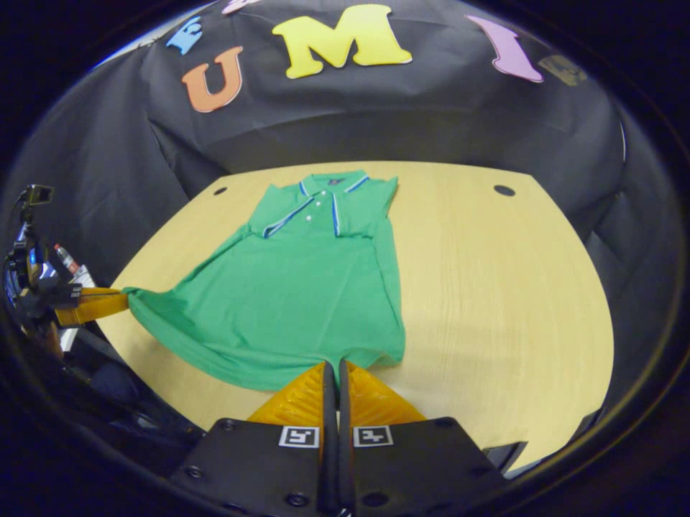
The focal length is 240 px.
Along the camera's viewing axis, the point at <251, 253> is 40 cm out.
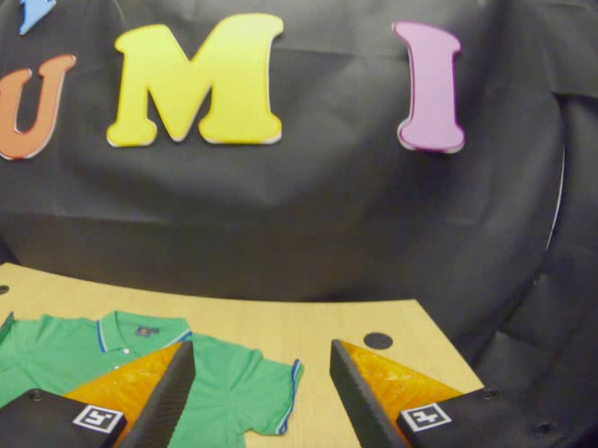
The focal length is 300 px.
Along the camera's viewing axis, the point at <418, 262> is 58 cm out.
